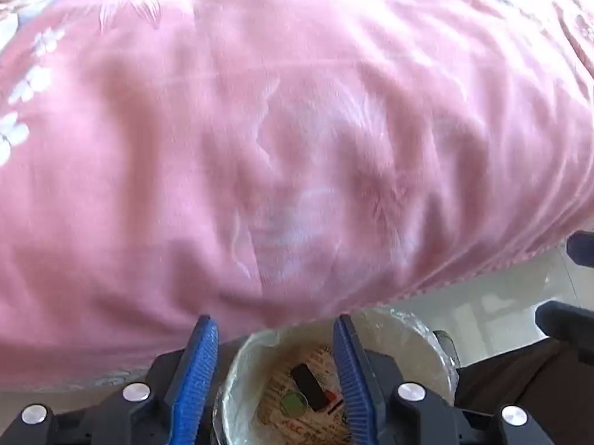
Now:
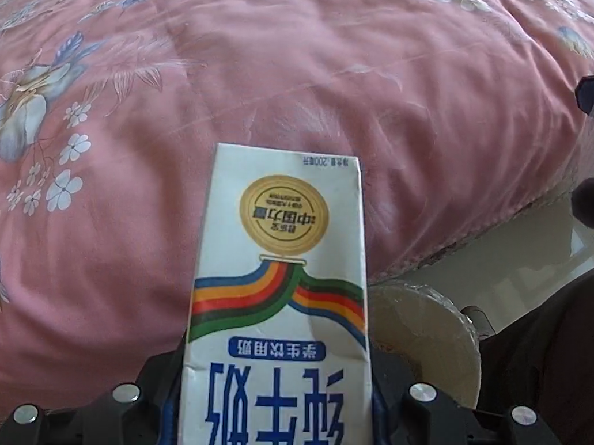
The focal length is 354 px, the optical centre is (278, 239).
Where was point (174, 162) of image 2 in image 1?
[152, 126]
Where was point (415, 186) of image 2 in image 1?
[451, 218]
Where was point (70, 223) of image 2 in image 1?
[2, 186]
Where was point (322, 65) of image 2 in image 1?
[375, 42]
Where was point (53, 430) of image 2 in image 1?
on the gripper
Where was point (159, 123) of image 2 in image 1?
[144, 69]
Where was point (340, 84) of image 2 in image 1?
[395, 70]
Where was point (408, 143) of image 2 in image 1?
[458, 166]
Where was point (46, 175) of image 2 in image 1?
out of view
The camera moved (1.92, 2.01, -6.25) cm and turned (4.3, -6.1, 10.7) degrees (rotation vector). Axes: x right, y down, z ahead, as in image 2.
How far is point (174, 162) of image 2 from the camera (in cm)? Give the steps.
Match in image 1: (152, 126)
Lens distortion: too large to triangulate
Estimated depth ~ 22.0 cm
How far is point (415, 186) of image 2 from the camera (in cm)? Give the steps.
Match in image 1: (451, 218)
Lens distortion: too large to triangulate
Estimated depth ~ 24.4 cm
